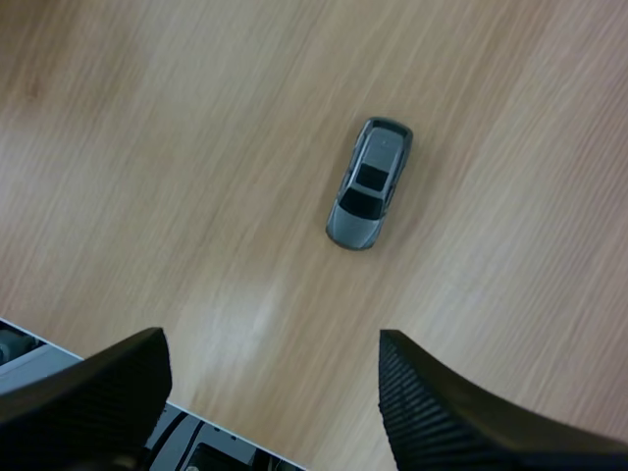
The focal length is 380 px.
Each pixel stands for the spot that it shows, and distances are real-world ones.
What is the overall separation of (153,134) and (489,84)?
0.179m

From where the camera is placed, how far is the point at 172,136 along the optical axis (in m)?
0.202

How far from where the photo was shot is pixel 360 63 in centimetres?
19.8

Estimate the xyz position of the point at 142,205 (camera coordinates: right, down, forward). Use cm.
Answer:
(-9.4, -1.8, 20.6)

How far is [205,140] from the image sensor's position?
20.2cm

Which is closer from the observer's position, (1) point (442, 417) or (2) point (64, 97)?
(1) point (442, 417)

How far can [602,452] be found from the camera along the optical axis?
0.170ft

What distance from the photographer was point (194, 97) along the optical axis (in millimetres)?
200

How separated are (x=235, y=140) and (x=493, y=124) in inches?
5.39

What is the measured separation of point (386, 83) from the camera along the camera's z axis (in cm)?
19.9

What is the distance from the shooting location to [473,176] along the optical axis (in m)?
0.202

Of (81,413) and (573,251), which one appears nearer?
(81,413)

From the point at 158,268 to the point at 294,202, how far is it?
0.274 ft

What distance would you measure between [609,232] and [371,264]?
0.131 meters

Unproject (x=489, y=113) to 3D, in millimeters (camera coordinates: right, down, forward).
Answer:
(91, -67, 199)

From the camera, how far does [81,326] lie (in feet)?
0.696

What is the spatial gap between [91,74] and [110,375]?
7.14 inches

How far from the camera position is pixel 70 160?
20.4 centimetres

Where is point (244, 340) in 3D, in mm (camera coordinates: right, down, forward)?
(-40, 56, 212)

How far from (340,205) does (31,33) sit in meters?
0.186

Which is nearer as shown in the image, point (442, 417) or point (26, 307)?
point (442, 417)
